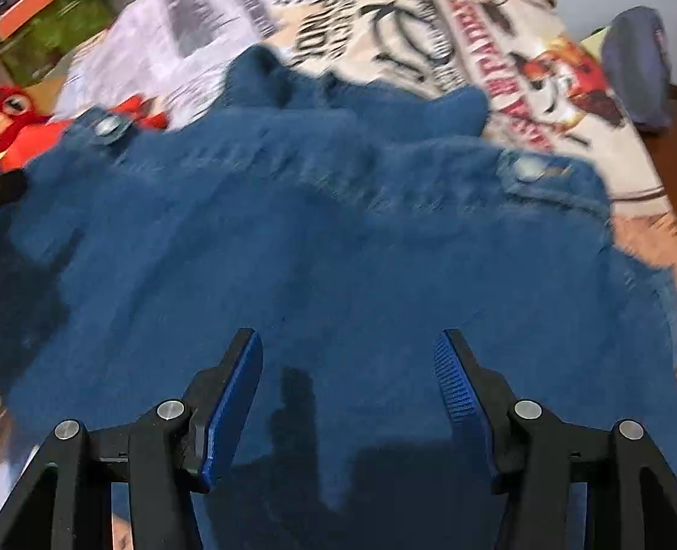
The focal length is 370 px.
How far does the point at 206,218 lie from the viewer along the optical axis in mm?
191

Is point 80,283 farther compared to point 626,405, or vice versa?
point 80,283

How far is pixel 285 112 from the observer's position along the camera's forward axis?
21.0 cm

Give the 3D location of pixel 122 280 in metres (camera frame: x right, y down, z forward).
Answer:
(-0.129, 0.005, 0.193)

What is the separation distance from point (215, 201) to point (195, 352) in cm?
8.0

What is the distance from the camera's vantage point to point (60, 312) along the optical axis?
0.587 feet

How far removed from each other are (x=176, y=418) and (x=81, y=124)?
0.257 m

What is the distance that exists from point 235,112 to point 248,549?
0.232 m

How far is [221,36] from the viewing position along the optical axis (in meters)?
0.412

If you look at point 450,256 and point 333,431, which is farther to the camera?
point 450,256

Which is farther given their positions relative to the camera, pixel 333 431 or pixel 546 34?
pixel 546 34

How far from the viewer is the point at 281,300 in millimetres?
183

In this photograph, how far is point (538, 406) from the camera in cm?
7.3

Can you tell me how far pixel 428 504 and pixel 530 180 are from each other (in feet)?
0.548

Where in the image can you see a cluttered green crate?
[45, 24]

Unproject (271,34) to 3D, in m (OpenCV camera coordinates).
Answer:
(-0.091, -0.316, 0.407)

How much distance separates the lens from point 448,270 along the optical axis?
0.599 feet

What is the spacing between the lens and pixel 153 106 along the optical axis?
339mm

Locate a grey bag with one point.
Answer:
[637, 59]
